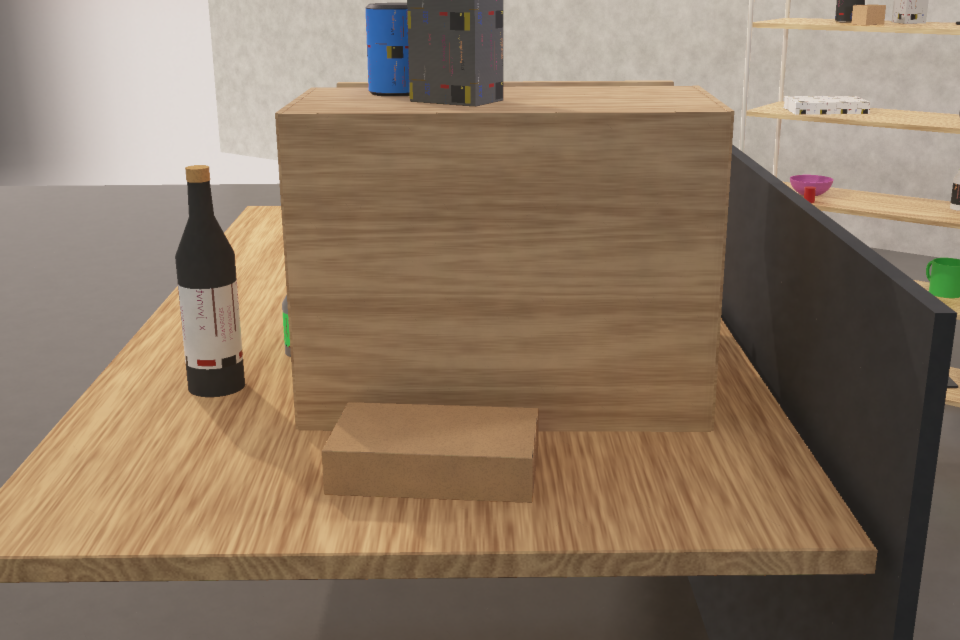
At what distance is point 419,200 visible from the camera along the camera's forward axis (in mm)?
1270

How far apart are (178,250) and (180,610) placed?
941 millimetres

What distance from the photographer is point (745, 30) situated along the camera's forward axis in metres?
4.66

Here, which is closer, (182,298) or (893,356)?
(893,356)

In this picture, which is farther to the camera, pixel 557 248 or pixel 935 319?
pixel 557 248

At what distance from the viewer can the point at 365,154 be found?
4.116 ft

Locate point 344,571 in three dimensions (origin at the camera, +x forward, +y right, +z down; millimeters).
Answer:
(1092, -134, 248)

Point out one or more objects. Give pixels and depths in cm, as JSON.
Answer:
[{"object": "bottle", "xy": [208, 296], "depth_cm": 142.6}]

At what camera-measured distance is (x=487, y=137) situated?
4.085ft

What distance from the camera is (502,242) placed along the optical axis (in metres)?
1.28

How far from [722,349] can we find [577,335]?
395 mm

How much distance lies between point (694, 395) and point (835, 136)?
3.53 meters

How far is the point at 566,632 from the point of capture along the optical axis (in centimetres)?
201.8

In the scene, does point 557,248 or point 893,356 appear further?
point 557,248

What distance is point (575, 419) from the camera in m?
1.35

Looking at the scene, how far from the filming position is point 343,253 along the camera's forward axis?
1292mm

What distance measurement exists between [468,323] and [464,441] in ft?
0.55

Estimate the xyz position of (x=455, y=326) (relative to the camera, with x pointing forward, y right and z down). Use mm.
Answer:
(1317, -29, 8)
